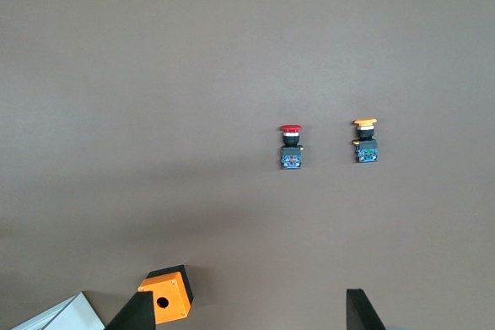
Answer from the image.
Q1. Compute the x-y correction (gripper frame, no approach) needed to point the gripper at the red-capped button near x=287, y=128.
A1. right: 4.3 cm; up: 9.6 cm

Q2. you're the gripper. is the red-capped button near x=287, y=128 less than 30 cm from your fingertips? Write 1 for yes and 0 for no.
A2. 0

